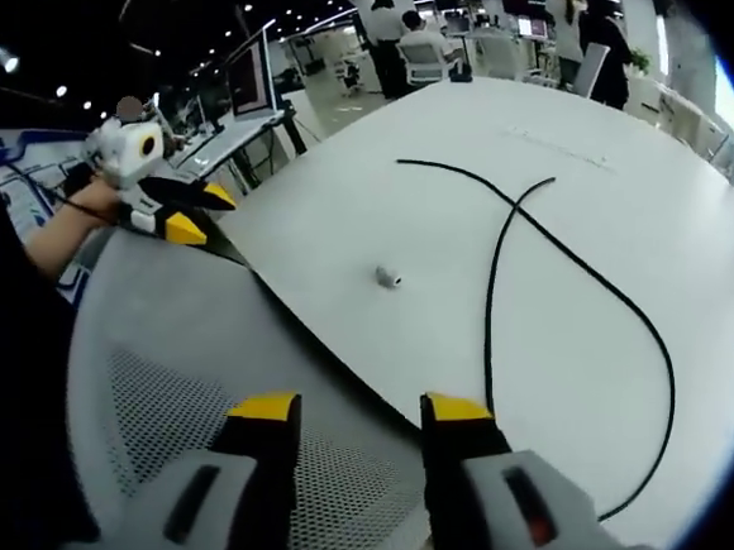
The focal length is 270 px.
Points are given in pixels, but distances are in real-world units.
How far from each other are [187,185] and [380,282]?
26.8cm

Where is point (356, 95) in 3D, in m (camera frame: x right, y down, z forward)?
(-0.168, -2.892, 3.597)

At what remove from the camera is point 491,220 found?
335 millimetres

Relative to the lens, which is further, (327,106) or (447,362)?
(327,106)

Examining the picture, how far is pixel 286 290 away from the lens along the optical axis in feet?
1.199

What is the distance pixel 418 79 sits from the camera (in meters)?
2.128

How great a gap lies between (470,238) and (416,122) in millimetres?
459

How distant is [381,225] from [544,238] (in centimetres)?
23.4

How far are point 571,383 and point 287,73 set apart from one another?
20.983ft

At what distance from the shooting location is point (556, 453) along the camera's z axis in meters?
0.150

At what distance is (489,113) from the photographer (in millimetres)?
566

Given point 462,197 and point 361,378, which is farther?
point 462,197

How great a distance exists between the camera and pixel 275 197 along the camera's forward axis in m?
0.557

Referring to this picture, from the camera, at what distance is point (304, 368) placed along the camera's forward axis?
10.80 inches

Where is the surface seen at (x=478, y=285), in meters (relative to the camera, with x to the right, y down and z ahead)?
(0.126, 0.011, 0.283)

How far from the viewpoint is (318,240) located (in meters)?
0.412

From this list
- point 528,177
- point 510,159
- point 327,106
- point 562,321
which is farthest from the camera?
point 327,106

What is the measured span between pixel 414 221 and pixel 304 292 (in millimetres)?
184

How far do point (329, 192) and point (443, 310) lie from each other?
0.330 meters

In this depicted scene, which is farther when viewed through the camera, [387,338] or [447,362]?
[387,338]

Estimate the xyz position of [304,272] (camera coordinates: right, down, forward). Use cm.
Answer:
(-9.0, -0.4, 37.6)

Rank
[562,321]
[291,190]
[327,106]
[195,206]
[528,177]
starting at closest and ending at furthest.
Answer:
1. [562,321]
2. [195,206]
3. [528,177]
4. [291,190]
5. [327,106]

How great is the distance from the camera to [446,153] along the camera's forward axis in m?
0.475
